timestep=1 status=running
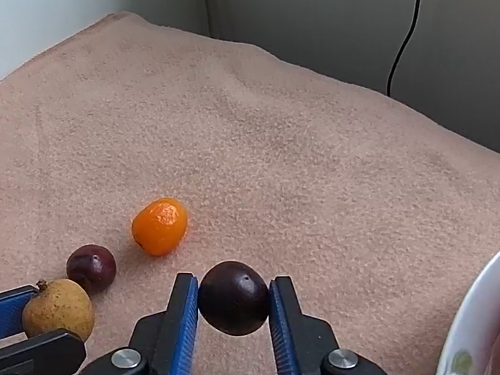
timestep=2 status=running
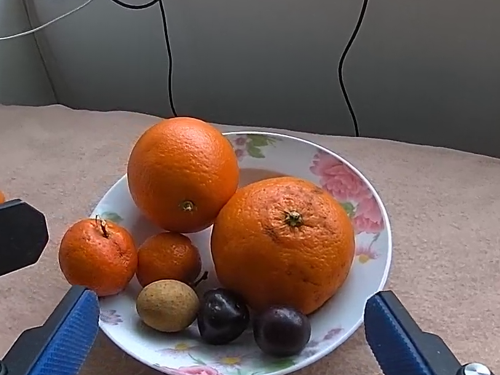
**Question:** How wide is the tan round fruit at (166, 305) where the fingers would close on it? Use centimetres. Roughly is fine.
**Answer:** 3 cm

